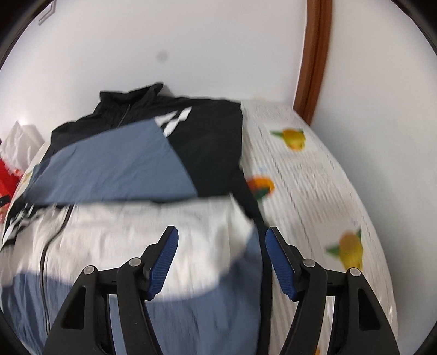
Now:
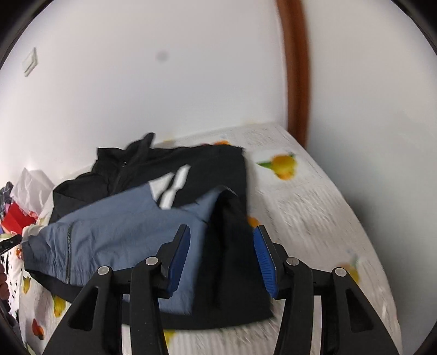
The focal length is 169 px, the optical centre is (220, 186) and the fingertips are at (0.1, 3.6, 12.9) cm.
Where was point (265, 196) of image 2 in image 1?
[278, 160]
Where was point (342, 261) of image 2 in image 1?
[348, 229]
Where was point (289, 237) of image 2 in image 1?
[302, 200]
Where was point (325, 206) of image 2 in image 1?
[332, 181]
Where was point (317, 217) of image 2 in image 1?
[326, 188]
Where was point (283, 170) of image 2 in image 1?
[294, 142]
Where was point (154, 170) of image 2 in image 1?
[159, 112]
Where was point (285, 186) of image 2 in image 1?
[295, 155]
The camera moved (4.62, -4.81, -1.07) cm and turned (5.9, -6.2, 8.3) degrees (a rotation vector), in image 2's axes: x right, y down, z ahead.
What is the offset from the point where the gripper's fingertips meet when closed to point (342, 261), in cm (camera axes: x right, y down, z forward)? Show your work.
Match in image 1: (348, 229)
Lens distortion: too large to triangulate
Depth: about 16.6 cm
Right of the camera: about 16.5 cm
Down from the camera: about 10.1 cm
Offset = (right, down, depth) - fingertips = (16.5, 10.1, 16.6) - (0.1, 3.6, 12.9) = (16.4, 6.5, 3.7) cm
Between the fingers? no
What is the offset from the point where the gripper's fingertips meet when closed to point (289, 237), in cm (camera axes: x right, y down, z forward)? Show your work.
Match in image 1: (302, 200)
Lens distortion: small
With the camera's turn undone = (302, 200) rotated by (-5.9, 6.2, -8.3) degrees = (330, 205)
Shift in x = 330 - 289 = 41 px
Pixels from centre = 330 - 220 = 110 px
Depth = (focal length * move right - pixels from centre * move ahead) / shift = (169 * 4.62 - 110 * (-1.07)) / 41 = (780.78 - (-117.7)) / 41 = 898.48 / 41 = 21.9 cm
Right of the camera: about 9.8 cm
Down from the camera: about 7.3 cm
Offset = (right, down, depth) - fingertips = (9.8, 7.3, 21.9) - (0.1, 3.6, 12.9) = (9.7, 3.7, 9.0) cm
Between the fingers? no
